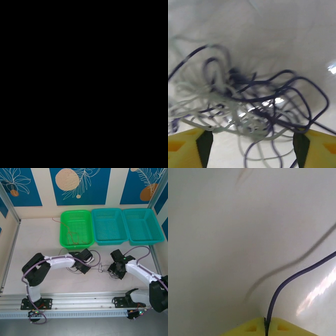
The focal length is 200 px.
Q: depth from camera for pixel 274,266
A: 9.6 cm
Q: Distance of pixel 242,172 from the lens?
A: 9.0 cm
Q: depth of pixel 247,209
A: 9.2 cm
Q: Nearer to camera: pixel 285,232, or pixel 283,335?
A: pixel 283,335
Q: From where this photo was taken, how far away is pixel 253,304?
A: 9.8 cm
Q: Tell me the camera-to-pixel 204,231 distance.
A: 9.3 cm
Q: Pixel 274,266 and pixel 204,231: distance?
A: 3.7 cm
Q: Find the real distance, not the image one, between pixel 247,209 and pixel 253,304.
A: 4.6 cm
